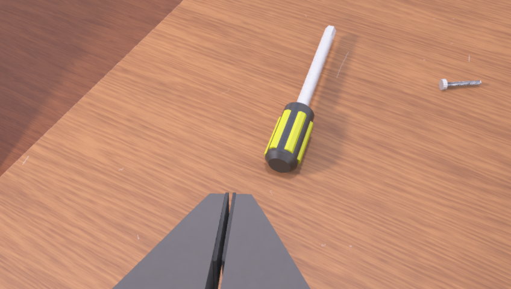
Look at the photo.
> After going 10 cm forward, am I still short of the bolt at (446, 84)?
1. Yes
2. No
1
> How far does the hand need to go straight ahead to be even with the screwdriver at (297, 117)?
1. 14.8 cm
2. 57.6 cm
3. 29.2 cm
1
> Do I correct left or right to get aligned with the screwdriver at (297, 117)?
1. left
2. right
2
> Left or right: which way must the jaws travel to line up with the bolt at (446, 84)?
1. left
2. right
2
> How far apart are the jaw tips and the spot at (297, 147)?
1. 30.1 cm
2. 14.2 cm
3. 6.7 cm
2
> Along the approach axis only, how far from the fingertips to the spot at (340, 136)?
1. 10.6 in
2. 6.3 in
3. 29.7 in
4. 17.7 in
2
